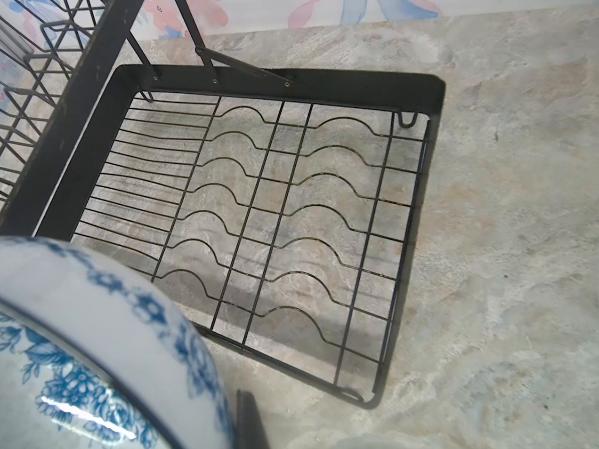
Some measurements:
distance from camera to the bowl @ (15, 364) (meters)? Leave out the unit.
0.095
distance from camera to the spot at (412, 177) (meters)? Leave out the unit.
0.379
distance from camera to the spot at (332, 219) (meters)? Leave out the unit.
0.368
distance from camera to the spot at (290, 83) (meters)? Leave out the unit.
0.378
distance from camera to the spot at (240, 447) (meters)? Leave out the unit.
0.068
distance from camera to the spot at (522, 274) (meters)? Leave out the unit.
0.337
